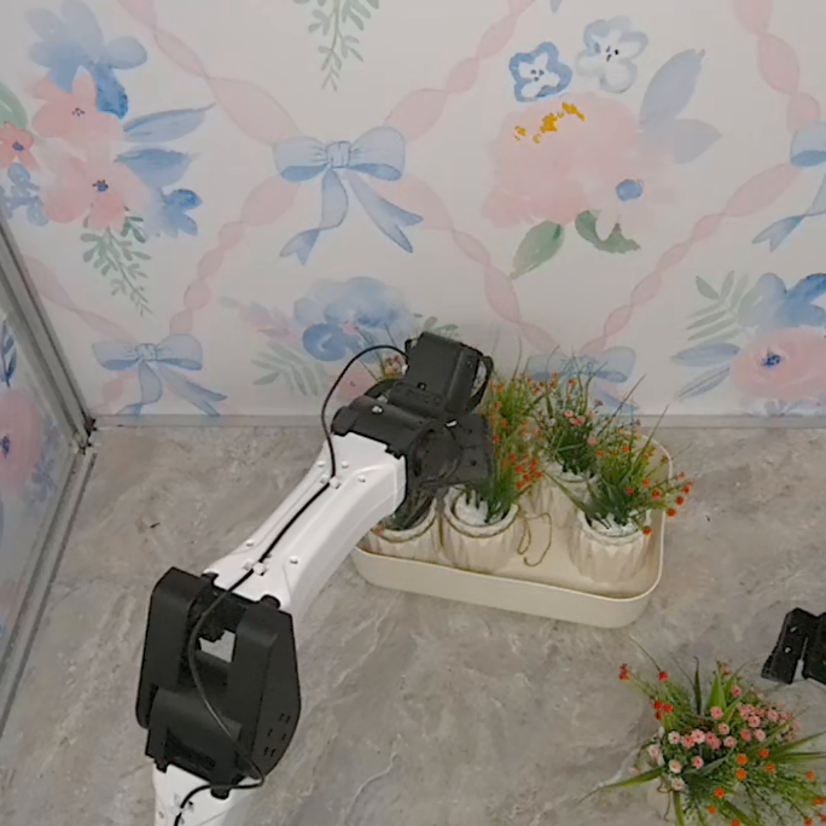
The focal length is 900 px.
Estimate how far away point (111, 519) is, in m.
1.13
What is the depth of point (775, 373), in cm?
121.3
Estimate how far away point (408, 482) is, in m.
0.71
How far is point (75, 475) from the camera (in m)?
1.24
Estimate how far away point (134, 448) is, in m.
1.22
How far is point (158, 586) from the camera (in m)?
0.57
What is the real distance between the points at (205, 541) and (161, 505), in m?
0.09
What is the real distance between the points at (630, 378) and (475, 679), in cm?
48.4
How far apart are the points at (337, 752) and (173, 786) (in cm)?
34.8
